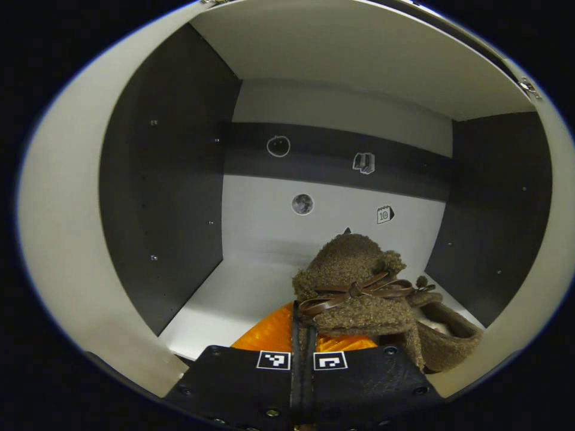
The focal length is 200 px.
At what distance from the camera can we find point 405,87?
222mm

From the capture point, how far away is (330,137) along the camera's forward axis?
1.038ft

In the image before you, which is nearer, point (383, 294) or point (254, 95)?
point (383, 294)

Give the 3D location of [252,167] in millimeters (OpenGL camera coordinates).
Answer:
(-68, 102, -351)

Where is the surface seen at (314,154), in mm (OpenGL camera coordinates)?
(48, 126, -331)

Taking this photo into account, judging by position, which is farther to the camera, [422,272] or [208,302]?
[422,272]

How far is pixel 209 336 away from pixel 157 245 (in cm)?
14.4

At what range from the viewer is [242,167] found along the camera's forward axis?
1.156 ft

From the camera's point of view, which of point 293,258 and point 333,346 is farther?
point 293,258

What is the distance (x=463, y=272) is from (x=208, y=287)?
48.7cm

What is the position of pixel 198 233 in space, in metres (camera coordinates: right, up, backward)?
(-0.148, -0.033, -0.292)

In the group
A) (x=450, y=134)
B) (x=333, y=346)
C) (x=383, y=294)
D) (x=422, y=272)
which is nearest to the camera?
(x=333, y=346)

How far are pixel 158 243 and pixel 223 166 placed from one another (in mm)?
222

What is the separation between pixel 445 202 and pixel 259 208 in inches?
16.40

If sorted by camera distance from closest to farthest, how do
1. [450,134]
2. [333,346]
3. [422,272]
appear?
[333,346] → [450,134] → [422,272]

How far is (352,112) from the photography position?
294mm

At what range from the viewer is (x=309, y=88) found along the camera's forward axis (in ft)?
0.940

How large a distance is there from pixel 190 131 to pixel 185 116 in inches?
1.13

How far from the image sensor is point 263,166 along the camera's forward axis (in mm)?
348

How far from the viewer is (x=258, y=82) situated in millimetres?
291

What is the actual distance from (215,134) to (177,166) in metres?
0.116

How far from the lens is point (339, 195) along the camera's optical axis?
0.350 m

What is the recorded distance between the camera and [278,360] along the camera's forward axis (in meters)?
0.060
